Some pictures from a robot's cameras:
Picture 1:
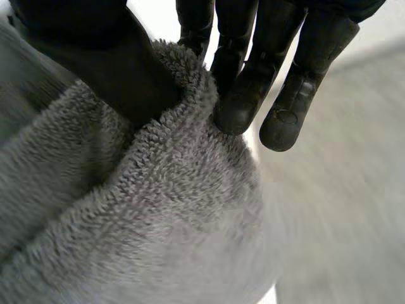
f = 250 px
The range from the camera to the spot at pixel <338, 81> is 0.745 m.
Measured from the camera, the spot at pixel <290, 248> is 0.606 m away.
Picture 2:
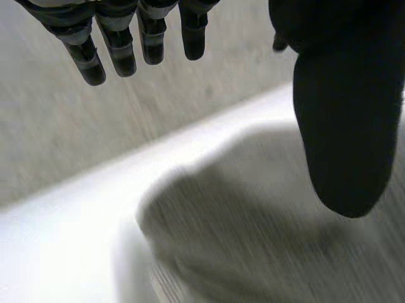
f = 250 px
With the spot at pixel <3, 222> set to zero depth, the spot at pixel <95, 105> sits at 0.118 m.
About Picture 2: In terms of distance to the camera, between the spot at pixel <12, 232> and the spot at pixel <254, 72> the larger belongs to the spot at pixel <254, 72>.
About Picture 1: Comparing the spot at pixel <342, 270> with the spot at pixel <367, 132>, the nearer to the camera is the spot at pixel <342, 270>.
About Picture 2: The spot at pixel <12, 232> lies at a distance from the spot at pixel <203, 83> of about 0.551 m.
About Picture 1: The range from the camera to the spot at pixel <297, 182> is 0.671 m.
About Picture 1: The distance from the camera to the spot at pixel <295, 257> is 0.592 m.
